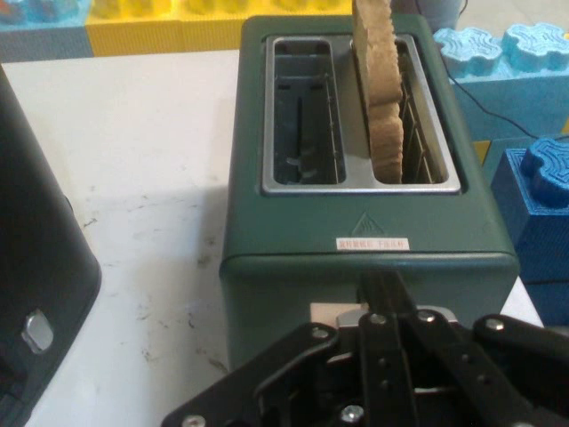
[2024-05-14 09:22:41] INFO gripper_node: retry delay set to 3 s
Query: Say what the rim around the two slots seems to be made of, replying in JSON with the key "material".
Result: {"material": "metal"}
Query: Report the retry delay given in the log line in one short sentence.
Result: The retry delay is 3 s.
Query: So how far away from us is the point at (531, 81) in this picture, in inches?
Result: about 40.8 inches
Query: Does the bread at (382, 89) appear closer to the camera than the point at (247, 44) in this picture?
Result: yep
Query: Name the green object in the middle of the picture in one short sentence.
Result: It is a toaster with two slots.
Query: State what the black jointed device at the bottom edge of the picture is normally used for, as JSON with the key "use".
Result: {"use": "gripping and holding objects"}
